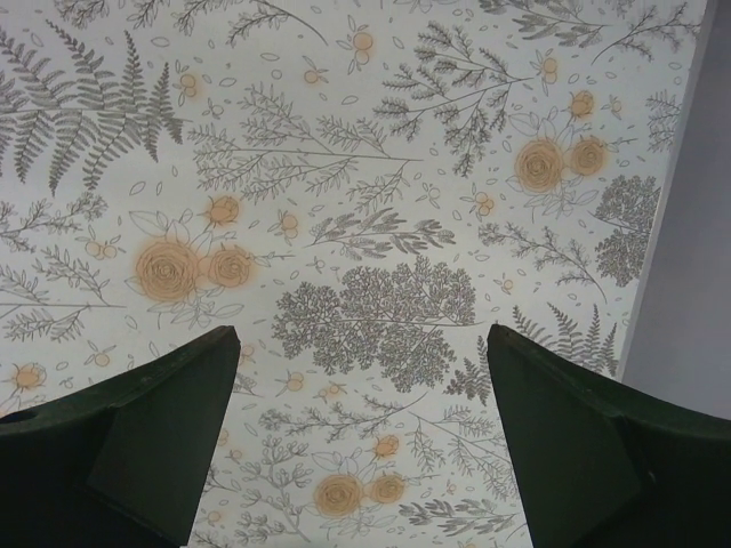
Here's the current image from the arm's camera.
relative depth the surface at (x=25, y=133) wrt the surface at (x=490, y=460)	-4.3 in
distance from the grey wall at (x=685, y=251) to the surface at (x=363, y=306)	10.7 in
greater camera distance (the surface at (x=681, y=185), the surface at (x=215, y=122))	The surface at (x=681, y=185)
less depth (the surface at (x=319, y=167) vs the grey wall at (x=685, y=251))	The surface at (x=319, y=167)
